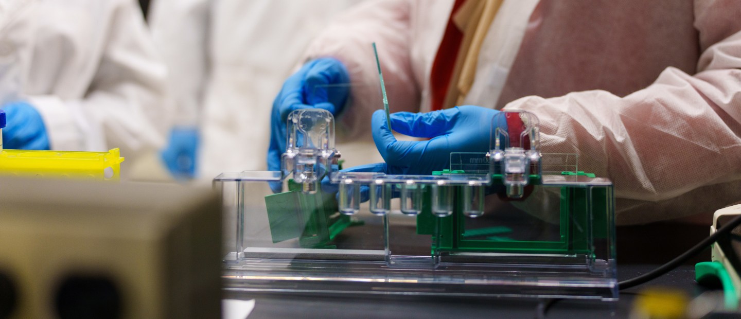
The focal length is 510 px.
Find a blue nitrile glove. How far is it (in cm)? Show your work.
Position in the image: (433, 149)
Edge pixels: (323, 180), (503, 117)
Apparent size = sqrt((503 - 323)**2 + (180 - 117)**2) = 191 px
Actual size ~ 12.5 cm
Depth = focal length * actual size / apparent size = 510 * 12.5 / 191 = 33.4 cm
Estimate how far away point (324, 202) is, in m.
0.292
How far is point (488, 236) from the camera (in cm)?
28.2
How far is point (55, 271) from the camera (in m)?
0.167
